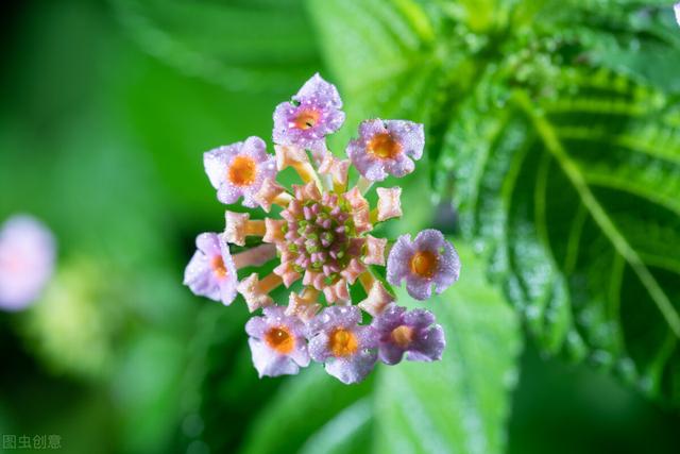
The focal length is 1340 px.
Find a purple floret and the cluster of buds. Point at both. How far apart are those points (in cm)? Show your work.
Purple floret: pixel (309, 116), depth ~ 11.9 cm
Cluster of buds: pixel (324, 245), depth ~ 12.2 cm
Offset across the image ~ 1.2 cm
Depth offset = 12.2 - 11.9 = 0.3 cm
Total distance = sqrt(offset across the image**2 + depth offset**2) = sqrt(1.2**2 + 0.3**2) = 1.2 cm
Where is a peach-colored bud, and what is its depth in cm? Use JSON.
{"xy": [359, 209], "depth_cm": 12.2}
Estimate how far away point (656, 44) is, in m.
0.143
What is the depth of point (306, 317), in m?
0.119
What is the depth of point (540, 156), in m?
0.155
